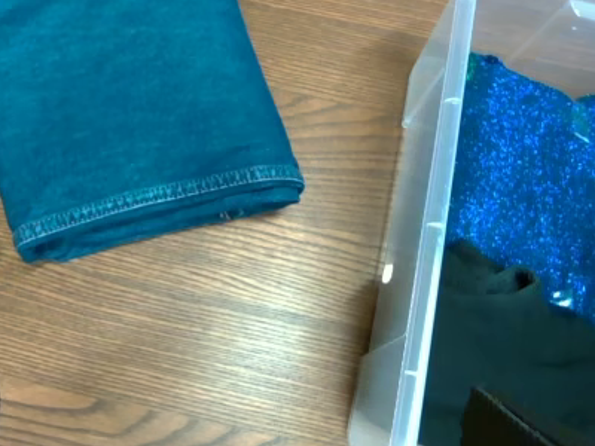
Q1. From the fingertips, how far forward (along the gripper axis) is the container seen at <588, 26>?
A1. 32.3 cm

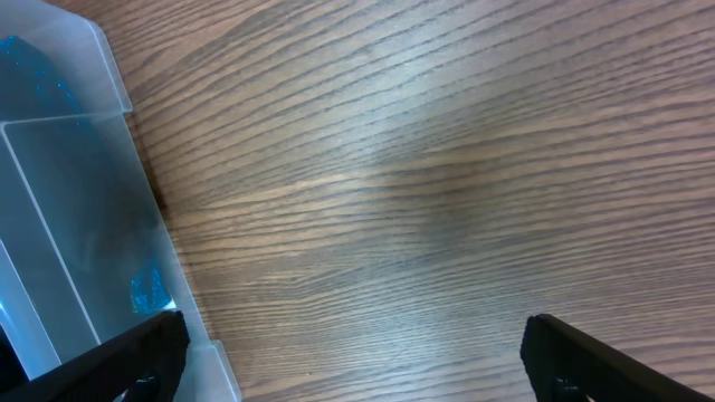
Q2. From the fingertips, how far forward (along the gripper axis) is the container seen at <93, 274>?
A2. 11.9 cm

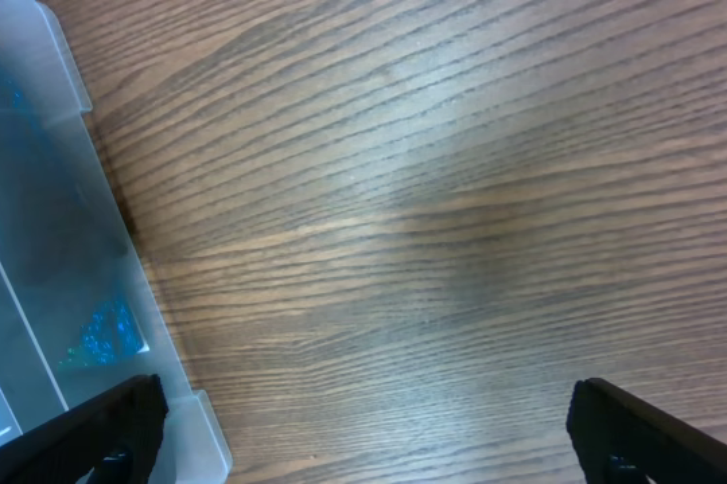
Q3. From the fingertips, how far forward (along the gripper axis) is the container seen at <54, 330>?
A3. 11.5 cm

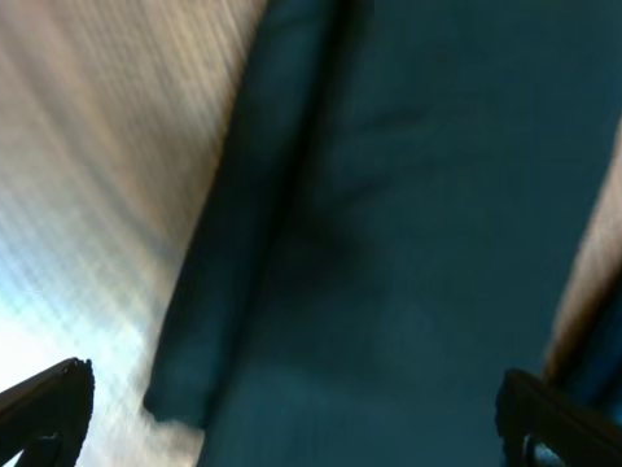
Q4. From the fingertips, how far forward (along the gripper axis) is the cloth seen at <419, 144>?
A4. 8.3 cm

